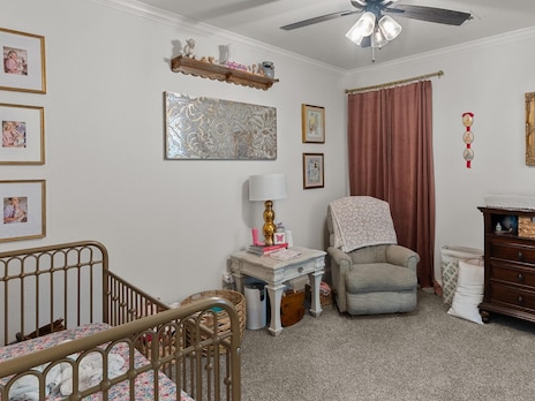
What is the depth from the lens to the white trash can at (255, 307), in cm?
317.6
